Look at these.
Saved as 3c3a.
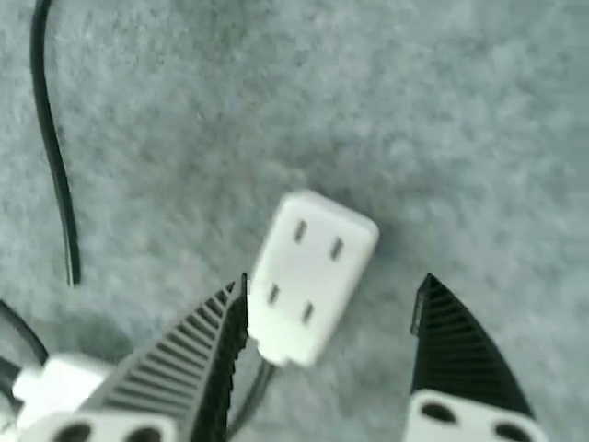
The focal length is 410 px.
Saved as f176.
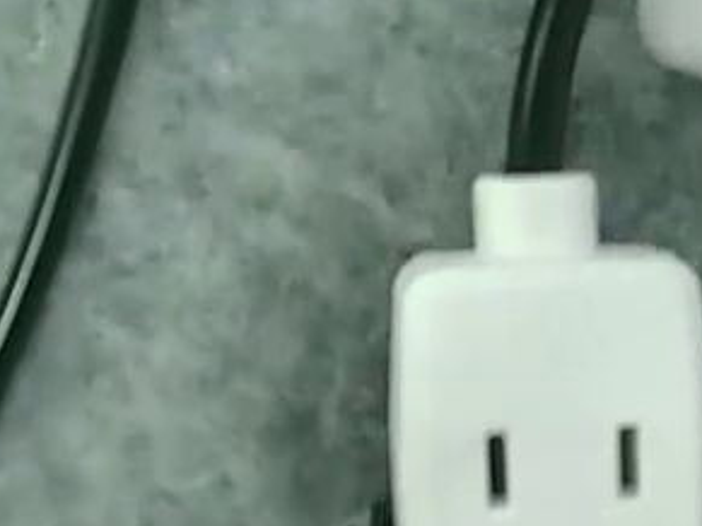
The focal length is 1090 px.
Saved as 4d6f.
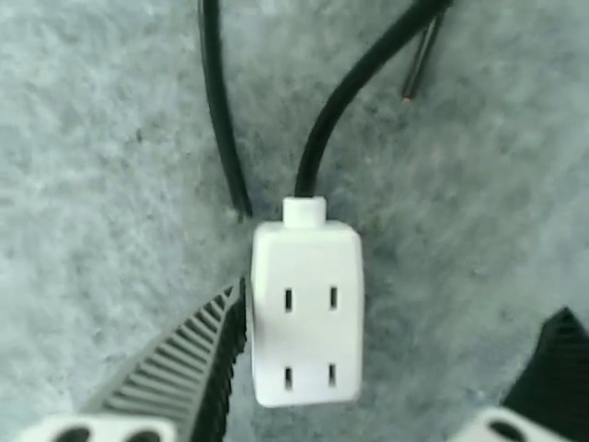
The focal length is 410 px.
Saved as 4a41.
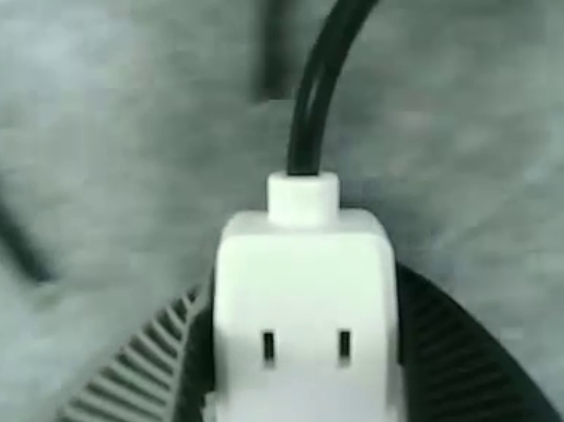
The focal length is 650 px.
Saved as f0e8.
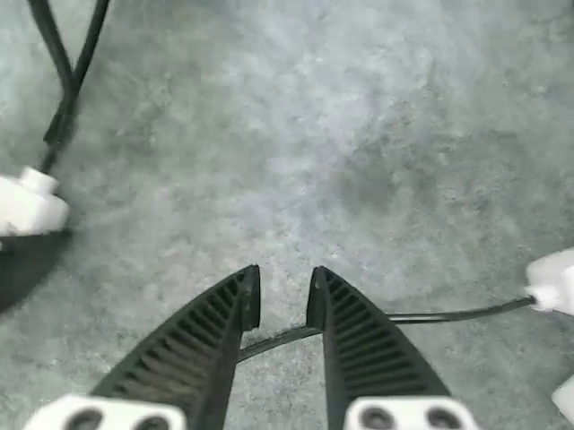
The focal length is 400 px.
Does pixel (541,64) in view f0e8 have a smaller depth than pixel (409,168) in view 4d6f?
no
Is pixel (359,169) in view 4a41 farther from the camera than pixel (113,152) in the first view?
no
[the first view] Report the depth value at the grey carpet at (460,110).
5.2 inches
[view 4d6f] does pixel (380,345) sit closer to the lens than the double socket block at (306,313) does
no
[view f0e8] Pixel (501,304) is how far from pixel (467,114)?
3.4 inches
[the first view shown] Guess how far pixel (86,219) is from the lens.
6.6 inches
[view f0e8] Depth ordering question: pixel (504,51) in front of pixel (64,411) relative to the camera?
no
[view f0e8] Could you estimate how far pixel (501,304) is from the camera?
7.2 inches
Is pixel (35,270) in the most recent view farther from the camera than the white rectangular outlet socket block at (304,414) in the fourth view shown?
yes
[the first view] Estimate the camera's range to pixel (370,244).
5.1 inches
